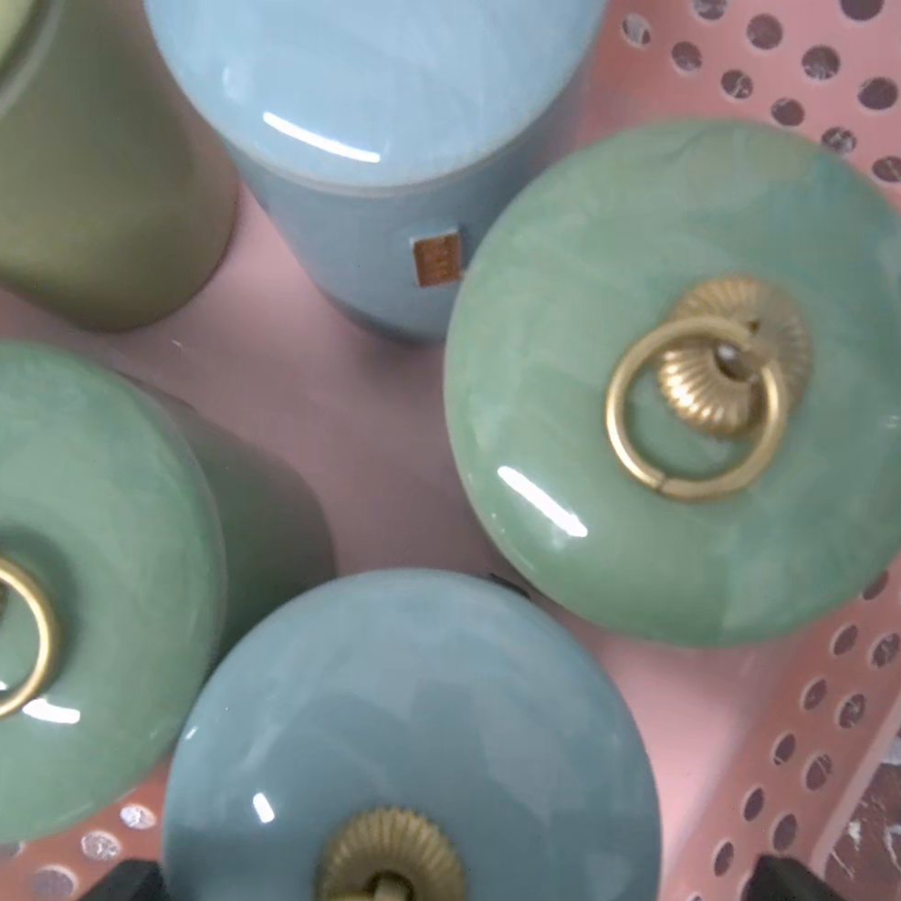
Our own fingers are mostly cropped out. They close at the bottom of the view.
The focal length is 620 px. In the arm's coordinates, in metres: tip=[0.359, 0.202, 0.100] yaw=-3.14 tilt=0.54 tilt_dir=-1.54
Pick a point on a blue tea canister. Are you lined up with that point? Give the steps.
Blue tea canister: pixel (407, 759)
Spot straight below the gripper: (457, 889)
Gap right in the image ≈ -0.007 m
Gap up in the image ≈ 0.020 m
Image right, in the arm's axes = (cos(yaw), sin(yaw)) = (cos(-3.14), sin(-3.14)) = (-1.000, -0.002)
Image up, in the arm's axes = (-sin(yaw), cos(yaw)) = (0.002, -1.000)
Move = gap right * image right + gap up * image up = -0.007 * (-1.000, -0.002) + 0.020 * (0.002, -1.000) = (0.007, -0.020) m
Goal = tip + move = (0.359, 0.202) + (0.007, -0.020) = (0.366, 0.182) m
Length of the move = sqrt(0.007^2 + (-0.020)^2) = 0.021 m
Lined up (within 0.02 m)? 0.021 >= 0.02, so no
